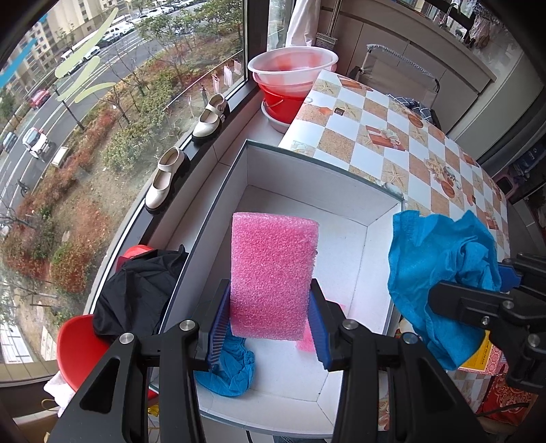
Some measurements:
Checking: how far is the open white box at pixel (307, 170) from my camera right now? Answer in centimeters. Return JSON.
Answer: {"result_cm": 24.0}
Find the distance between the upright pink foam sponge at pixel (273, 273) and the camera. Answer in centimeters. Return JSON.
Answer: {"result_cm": 10.5}
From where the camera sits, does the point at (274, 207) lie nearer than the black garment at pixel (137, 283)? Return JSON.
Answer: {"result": true}
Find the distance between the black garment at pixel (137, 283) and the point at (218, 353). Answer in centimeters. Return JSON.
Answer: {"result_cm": 43.7}
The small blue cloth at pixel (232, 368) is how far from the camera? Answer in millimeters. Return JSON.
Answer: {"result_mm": 202}
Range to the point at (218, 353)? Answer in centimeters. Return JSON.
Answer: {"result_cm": 7.8}
